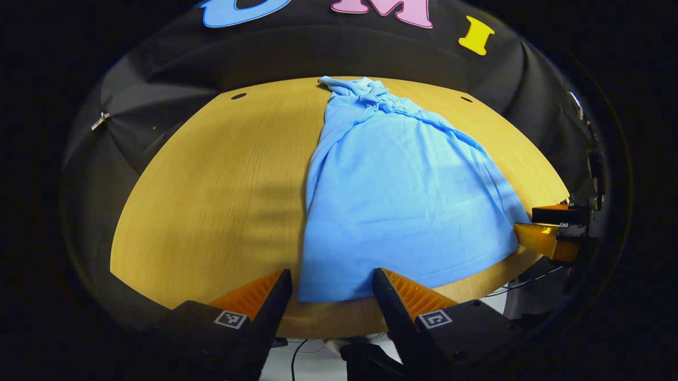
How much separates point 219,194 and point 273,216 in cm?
8.4

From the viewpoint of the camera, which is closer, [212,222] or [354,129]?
[212,222]

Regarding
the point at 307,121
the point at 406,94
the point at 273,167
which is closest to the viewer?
the point at 273,167

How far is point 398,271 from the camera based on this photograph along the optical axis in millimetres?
127

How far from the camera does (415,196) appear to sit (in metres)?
0.173

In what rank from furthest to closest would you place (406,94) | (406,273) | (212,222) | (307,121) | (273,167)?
(406,94)
(307,121)
(273,167)
(212,222)
(406,273)

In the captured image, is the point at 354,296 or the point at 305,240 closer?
the point at 354,296

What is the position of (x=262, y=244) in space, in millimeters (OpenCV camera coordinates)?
(-68, 55, 147)

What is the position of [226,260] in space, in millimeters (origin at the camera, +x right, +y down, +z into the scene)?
(-103, 73, 133)

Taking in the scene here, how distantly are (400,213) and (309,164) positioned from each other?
0.112 m

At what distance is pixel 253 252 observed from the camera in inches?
5.56

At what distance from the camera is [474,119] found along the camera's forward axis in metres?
0.347

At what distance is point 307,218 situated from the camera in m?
0.159

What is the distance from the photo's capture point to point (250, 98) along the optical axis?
0.394m

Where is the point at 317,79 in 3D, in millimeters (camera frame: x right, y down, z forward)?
(-66, -402, 478)

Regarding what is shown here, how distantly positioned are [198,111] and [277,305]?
24.04 inches

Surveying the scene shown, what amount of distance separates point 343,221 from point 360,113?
20.3 centimetres

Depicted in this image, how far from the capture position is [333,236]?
0.146 metres

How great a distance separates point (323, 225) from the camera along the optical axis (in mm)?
152

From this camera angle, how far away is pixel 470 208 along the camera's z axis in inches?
6.33

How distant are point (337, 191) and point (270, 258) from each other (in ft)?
0.306

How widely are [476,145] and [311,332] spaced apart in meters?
0.352

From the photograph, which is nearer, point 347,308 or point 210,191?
point 347,308
